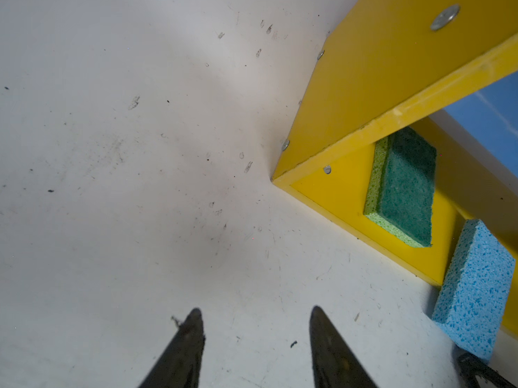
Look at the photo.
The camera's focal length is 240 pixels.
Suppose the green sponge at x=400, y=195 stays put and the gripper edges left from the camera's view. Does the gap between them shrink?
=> no
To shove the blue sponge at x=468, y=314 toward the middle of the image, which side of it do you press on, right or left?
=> right
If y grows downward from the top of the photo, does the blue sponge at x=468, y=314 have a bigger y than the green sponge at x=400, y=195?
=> yes
